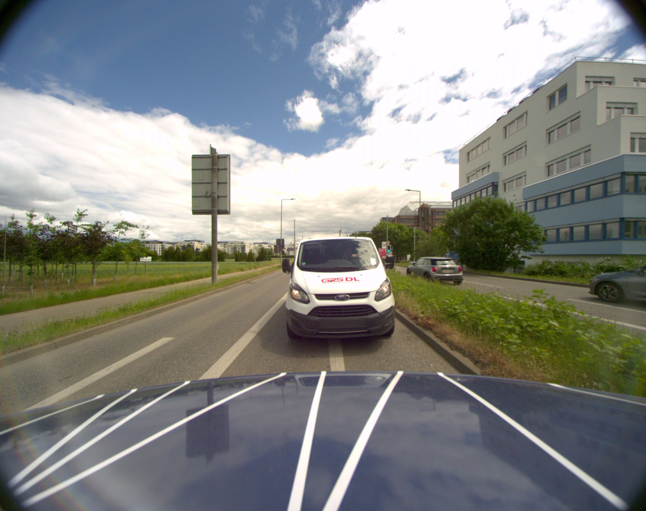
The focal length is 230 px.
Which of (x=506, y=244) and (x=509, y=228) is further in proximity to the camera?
(x=506, y=244)

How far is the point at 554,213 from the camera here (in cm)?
2352

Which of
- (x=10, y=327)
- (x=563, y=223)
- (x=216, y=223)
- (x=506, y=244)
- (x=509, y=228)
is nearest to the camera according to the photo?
(x=10, y=327)

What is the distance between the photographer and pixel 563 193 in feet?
75.0

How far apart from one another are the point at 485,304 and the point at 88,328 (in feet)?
27.9

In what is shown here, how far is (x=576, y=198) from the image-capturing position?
26.0 m

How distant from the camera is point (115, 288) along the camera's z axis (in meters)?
14.0

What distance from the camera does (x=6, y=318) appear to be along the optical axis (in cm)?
867

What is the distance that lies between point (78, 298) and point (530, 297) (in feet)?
67.1

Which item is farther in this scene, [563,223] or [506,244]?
[563,223]

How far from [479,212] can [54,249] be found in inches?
1281

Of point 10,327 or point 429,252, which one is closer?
point 10,327

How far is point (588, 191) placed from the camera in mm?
20644

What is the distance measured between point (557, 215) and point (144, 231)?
3957 centimetres

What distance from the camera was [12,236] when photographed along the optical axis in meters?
17.8

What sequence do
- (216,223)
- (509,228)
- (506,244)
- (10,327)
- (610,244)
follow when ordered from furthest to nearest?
(610,244), (506,244), (509,228), (216,223), (10,327)

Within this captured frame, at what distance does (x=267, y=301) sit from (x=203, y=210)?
25.4 feet

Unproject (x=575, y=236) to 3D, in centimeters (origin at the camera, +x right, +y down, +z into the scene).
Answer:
(2443, -212, 2204)

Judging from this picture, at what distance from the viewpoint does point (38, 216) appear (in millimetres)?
19615

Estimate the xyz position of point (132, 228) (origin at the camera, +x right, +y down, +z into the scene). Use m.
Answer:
(-16.72, -2.59, 19.83)

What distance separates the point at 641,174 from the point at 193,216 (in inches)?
1324

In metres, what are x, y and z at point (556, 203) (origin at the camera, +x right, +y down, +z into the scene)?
(23.93, -5.58, 23.33)

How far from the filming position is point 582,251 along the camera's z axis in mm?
20969
